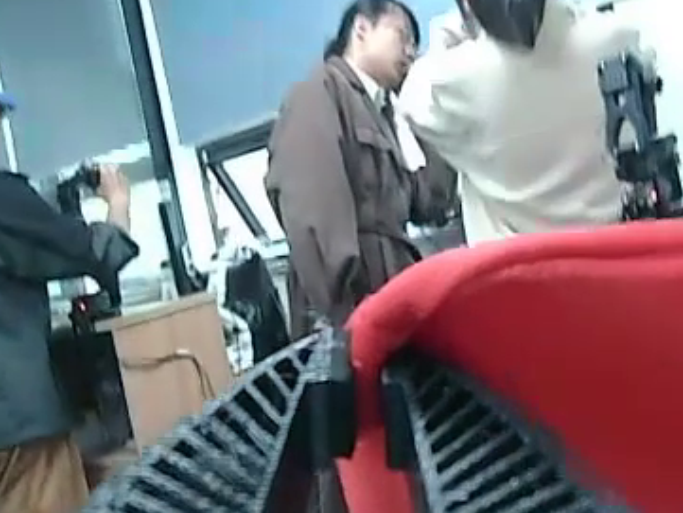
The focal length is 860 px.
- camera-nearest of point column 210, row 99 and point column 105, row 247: Point column 105, row 247.
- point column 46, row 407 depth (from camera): 5 feet.
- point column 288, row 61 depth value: 9 feet.
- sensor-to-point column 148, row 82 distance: 10 feet.
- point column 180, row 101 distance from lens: 10 feet.
